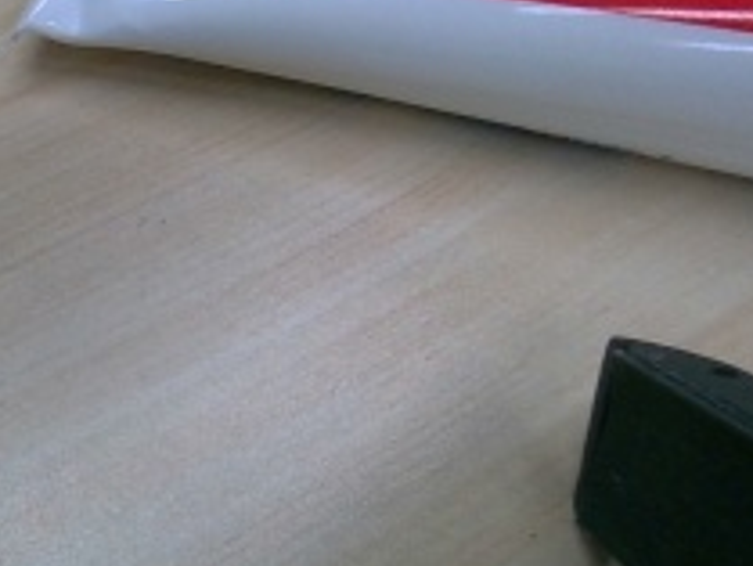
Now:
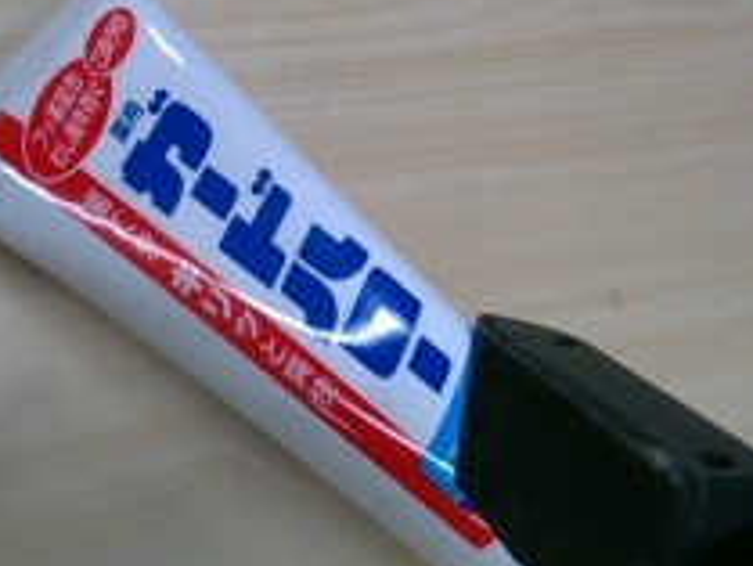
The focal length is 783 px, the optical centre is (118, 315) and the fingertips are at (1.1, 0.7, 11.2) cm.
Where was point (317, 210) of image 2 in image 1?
out of view
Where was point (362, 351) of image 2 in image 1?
out of view
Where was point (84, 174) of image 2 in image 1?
out of view
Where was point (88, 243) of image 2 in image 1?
out of view
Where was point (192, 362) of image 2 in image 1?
[412, 51]
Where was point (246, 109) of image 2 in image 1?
out of view
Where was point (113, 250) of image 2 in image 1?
out of view
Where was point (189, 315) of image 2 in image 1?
out of view
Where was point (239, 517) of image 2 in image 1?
[588, 264]
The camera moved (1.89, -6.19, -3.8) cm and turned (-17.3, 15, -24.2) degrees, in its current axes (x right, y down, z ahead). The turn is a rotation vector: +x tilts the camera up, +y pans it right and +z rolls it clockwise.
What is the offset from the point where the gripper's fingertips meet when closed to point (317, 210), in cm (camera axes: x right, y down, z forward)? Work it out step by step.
In image 1: out of view, so can't triangulate
Depth ≈ 14.4 cm
Right of the camera = (x - centre x) * depth / focal length = (317 - 118) * 14.4 / 783 = 3.7 cm
Down from the camera = (y - centre y) * depth / focal length = (210 - 315) * 14.4 / 783 = -1.9 cm
From the fingertips = (right, down, depth) - fingertips = (3.7, -1.9, 14.4) - (1.1, 0.7, 11.2) = (2.6, -2.6, 3.2) cm
Between the fingers? no
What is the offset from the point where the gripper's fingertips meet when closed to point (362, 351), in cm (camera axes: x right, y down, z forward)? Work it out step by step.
In image 1: out of view, so can't triangulate
Depth ≈ 13.9 cm
Right of the camera = (x - centre x) * depth / focal length = (362 - 118) * 13.9 / 783 = 4.3 cm
Down from the camera = (y - centre y) * depth / focal length = (351 - 315) * 13.9 / 783 = 0.6 cm
From the fingertips = (right, down, depth) - fingertips = (4.3, 0.6, 13.9) - (1.1, 0.7, 11.2) = (3.2, -0.1, 2.7) cm
Between the fingers? no
